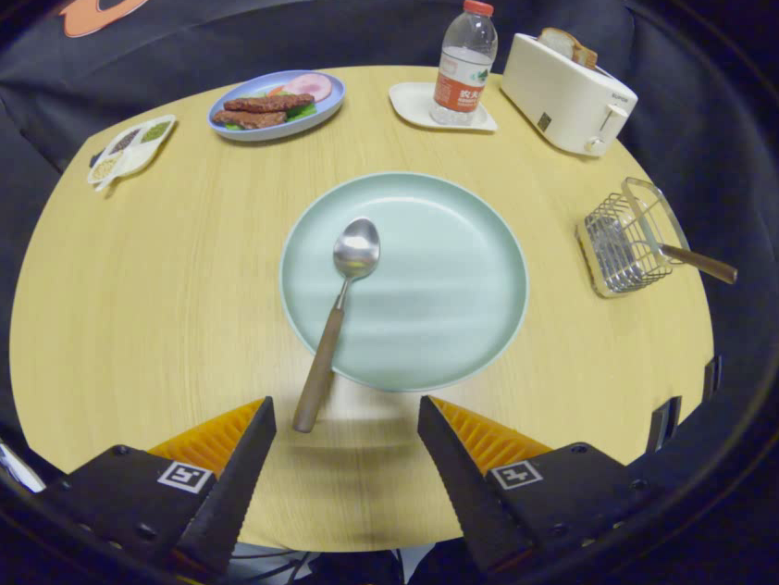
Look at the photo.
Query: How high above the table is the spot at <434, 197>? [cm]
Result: 1.6 centimeters
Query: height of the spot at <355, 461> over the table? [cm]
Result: 0.0 centimeters
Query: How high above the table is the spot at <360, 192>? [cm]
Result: 2.1 centimeters
